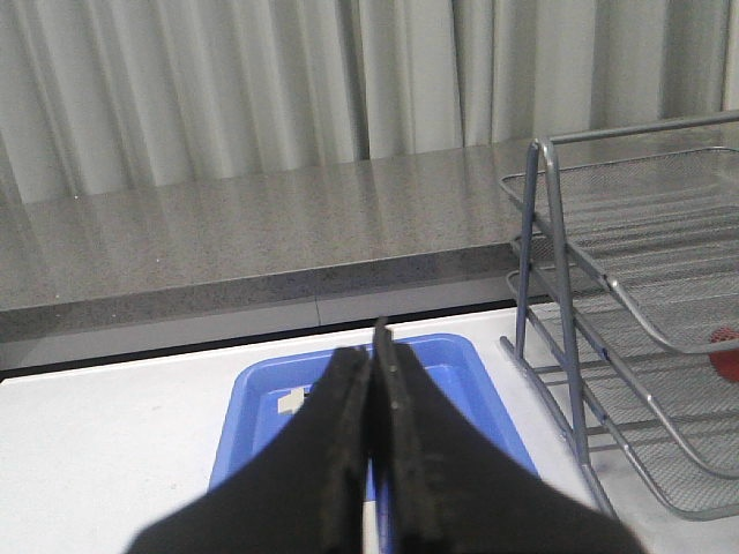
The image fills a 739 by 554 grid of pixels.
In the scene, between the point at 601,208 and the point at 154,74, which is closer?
the point at 601,208

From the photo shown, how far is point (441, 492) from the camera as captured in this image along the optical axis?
6.6 cm

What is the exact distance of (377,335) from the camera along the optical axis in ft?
0.397

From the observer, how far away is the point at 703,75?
1214mm

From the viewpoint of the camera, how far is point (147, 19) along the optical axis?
45.07 inches

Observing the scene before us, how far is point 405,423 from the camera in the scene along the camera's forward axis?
8.3cm

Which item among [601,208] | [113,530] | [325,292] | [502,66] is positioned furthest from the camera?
[502,66]

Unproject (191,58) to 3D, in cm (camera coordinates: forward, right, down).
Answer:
(116.5, -36.7, -39.5)

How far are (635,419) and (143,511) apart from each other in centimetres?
44.5

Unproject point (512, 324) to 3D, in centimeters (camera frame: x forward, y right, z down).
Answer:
(71.0, 17.7, 9.2)

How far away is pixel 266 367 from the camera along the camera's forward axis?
63.0cm

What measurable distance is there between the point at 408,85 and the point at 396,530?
117.4cm

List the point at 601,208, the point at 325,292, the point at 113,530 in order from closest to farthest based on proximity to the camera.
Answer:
1. the point at 113,530
2. the point at 601,208
3. the point at 325,292

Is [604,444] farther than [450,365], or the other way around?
[450,365]

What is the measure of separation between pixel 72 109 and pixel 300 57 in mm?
483

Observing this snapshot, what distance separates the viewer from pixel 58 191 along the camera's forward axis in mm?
1265

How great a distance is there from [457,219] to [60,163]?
3.043ft

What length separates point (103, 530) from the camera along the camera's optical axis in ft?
1.579

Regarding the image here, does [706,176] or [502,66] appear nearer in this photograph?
[706,176]

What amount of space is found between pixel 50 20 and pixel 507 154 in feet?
3.077

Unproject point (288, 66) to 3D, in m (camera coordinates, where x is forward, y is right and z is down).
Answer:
(1.171, -0.170, -0.381)

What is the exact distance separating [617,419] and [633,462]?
0.438 feet

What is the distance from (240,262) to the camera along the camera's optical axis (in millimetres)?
767
